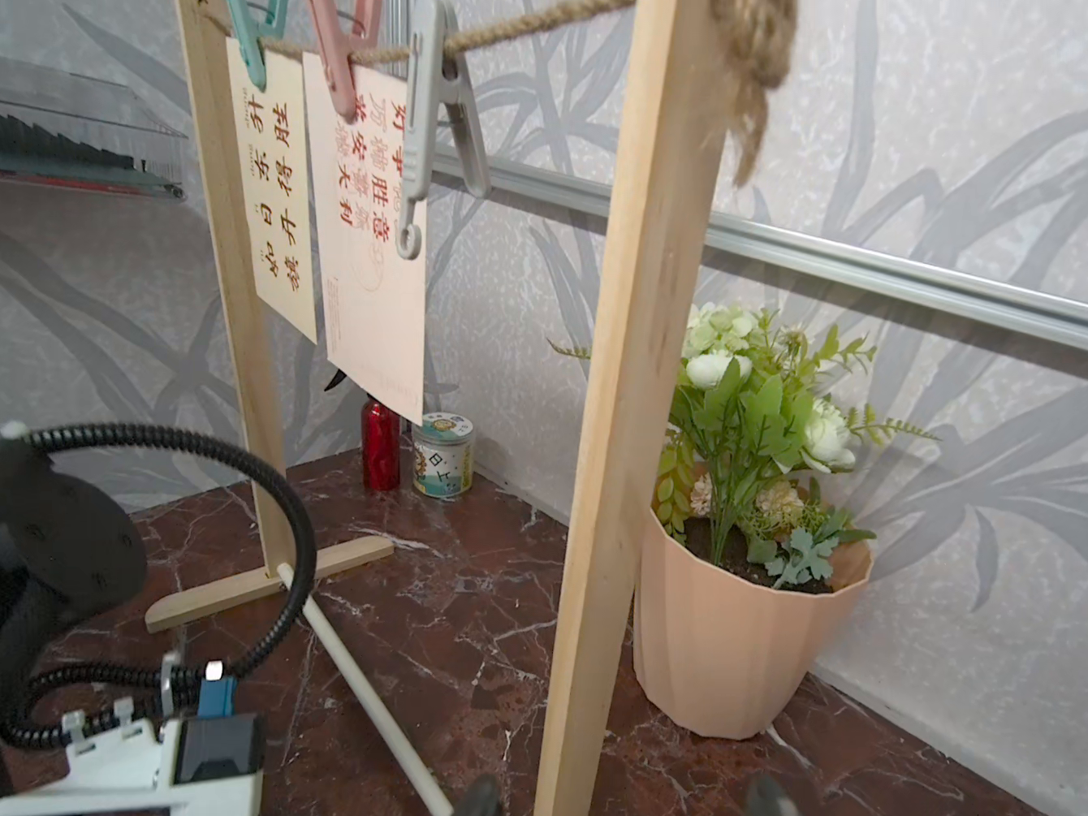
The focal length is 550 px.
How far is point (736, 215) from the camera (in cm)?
53.6
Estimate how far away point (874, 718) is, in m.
0.56
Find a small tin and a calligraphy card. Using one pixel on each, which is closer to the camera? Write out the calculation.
Small tin: at (442, 455), depth ≈ 73.1 cm
Calligraphy card: at (284, 187), depth ≈ 31.6 cm
Compare the depths: 31.6 < 73.1
Closer: calligraphy card
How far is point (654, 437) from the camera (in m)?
0.17
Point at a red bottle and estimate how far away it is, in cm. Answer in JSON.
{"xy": [379, 446], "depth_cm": 72.1}
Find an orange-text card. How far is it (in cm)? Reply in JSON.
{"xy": [371, 273], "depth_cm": 26.8}
